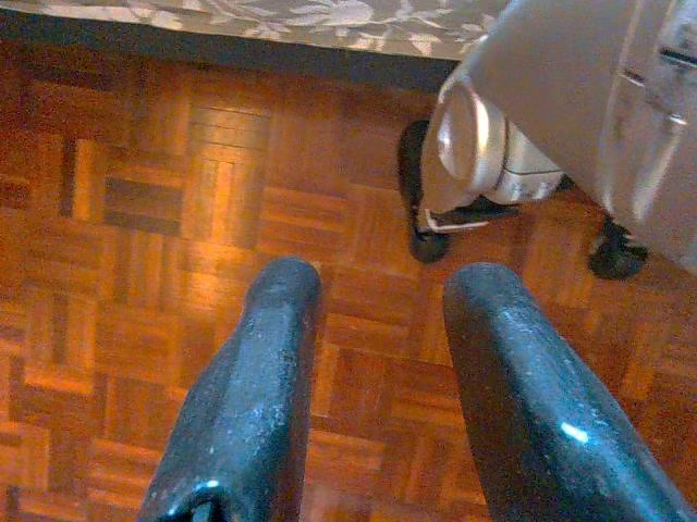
the surface at column 486, row 171 distance from viewpoint - 264 mm
distance from camera to the parquet floor at column 131, row 238 - 696 mm
nearer of the surface at column 492, row 113 and the surface at column 255, row 436 - the surface at column 255, row 436
